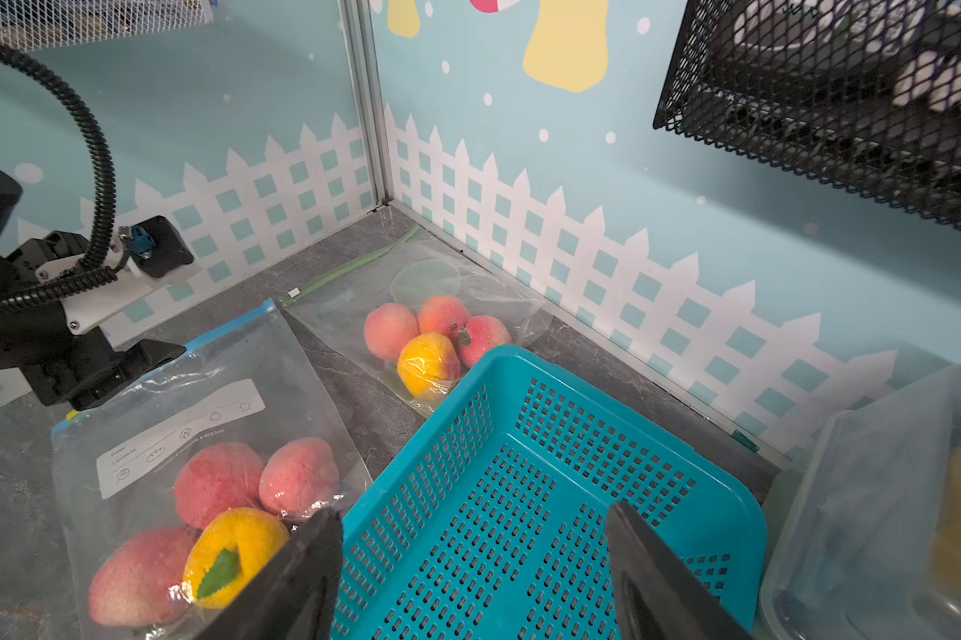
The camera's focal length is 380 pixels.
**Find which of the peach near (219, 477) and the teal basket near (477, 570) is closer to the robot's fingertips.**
the teal basket

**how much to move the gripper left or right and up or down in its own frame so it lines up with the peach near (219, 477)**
left 242 mm and down 193 mm

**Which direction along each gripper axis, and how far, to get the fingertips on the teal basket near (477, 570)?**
right 4 mm, down 267 mm and forward 161 mm

